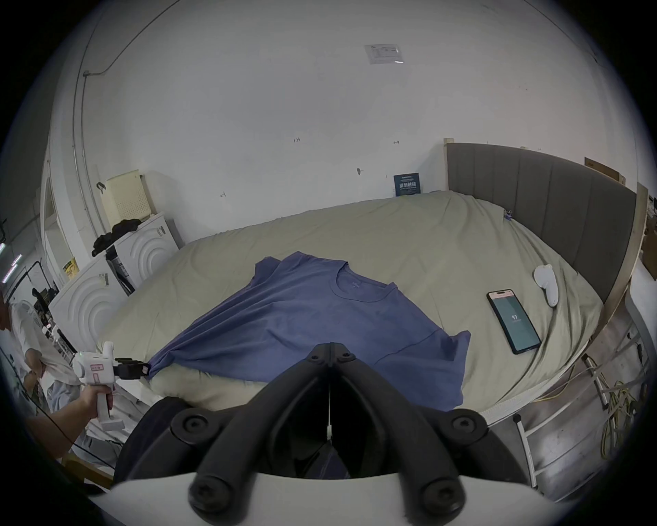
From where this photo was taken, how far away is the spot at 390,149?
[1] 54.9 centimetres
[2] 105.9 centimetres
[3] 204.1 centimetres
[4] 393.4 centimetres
2
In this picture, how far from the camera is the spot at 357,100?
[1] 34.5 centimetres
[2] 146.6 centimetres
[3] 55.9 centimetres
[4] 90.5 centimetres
4
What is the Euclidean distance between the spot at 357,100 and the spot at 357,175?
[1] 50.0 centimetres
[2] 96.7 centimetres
1
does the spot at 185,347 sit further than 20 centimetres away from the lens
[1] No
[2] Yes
2
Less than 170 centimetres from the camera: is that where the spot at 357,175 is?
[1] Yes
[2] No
1
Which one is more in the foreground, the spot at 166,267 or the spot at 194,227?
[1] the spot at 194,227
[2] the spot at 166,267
2
